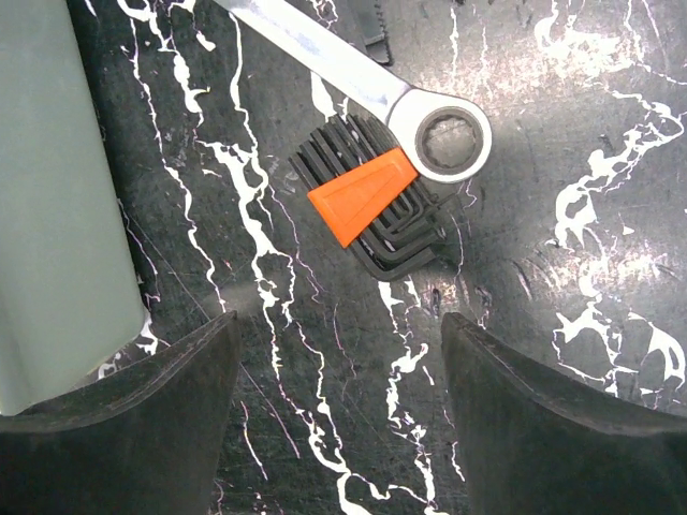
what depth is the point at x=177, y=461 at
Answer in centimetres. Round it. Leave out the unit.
9
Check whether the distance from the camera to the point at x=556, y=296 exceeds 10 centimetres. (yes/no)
Yes
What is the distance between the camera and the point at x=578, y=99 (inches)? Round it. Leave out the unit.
7
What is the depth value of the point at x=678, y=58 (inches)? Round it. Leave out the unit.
7
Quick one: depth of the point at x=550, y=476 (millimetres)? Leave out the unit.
70
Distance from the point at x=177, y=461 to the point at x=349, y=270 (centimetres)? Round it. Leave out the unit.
15
